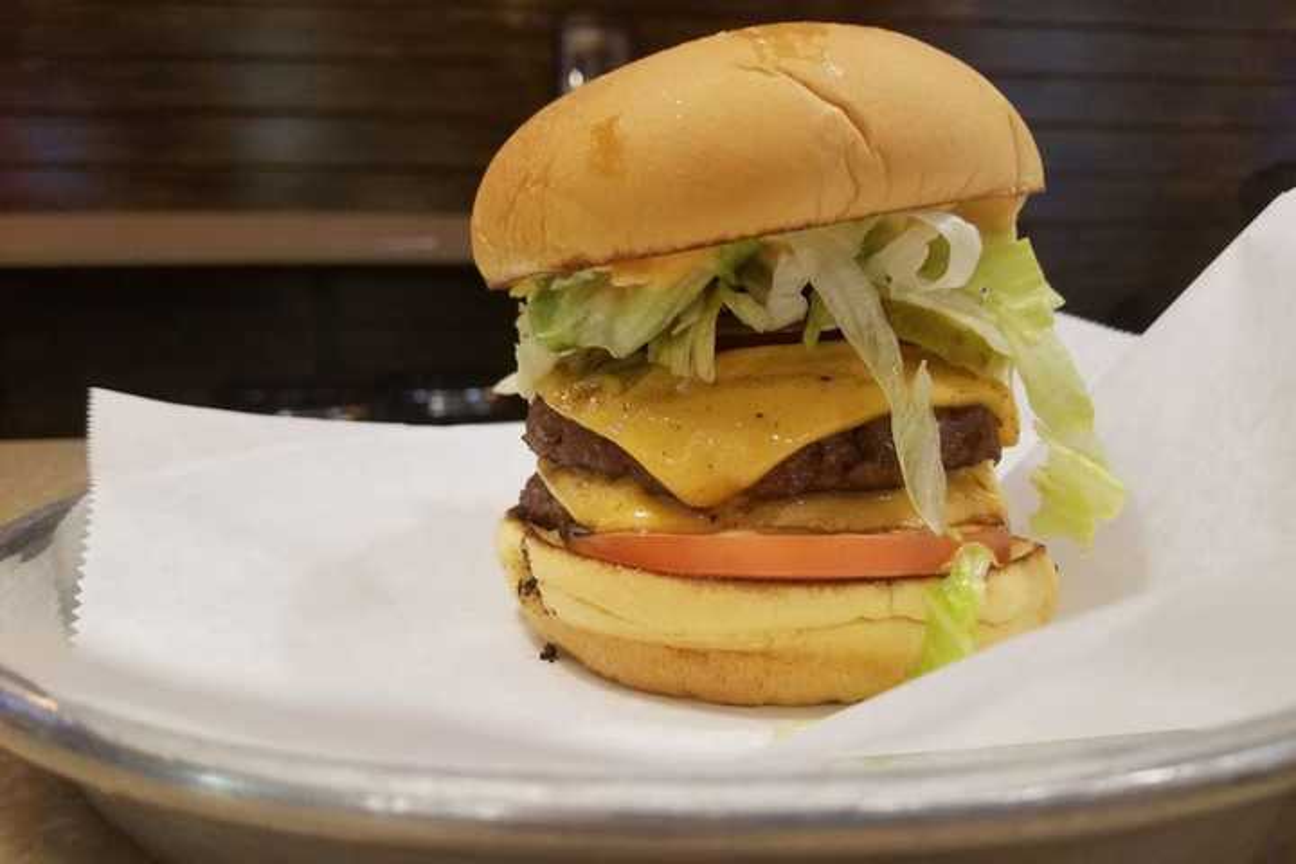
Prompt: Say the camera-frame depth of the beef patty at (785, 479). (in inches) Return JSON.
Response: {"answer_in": 16.2}

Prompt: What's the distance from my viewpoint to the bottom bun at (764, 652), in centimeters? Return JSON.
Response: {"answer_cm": 41.3}

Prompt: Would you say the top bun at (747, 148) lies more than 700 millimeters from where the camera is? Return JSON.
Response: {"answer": false}

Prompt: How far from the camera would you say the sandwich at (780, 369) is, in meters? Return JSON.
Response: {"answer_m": 0.418}

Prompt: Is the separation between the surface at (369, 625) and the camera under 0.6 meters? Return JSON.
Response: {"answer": true}

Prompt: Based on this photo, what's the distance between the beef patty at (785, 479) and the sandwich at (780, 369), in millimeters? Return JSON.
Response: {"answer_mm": 23}

